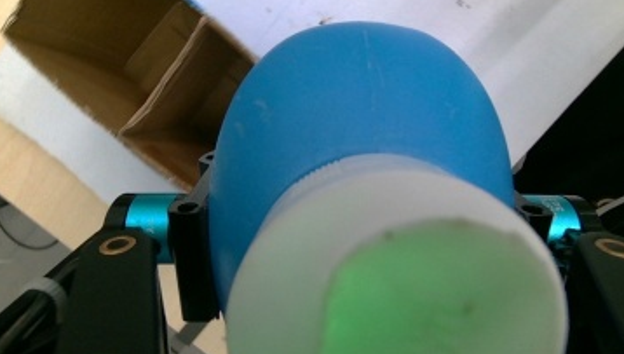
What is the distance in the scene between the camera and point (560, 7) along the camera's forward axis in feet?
1.277

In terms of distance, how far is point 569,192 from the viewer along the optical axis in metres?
0.516

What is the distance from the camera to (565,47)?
0.396m

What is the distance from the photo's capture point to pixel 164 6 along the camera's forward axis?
0.371 m

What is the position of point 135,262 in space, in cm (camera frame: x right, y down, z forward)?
(-3.7, 1.8, 7.9)

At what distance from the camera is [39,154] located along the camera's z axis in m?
0.423

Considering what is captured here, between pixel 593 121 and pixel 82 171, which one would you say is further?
pixel 593 121

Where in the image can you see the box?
(114, 68)

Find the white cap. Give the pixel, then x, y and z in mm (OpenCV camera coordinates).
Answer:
(396, 271), at (13, 14, 58)

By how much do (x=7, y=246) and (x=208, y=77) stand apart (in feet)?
3.768

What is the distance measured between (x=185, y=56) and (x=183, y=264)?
0.176 m

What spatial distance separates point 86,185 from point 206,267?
0.403 m

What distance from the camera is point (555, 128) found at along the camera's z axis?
0.500 m

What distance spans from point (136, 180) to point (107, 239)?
14.50 inches

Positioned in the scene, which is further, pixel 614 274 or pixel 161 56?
pixel 161 56

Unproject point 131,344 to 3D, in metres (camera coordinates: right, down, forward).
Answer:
(-0.029, 0.027, 0.061)

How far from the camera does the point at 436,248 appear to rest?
0.192 feet

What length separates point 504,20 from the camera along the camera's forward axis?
39.1 centimetres

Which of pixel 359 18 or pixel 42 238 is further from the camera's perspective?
pixel 42 238
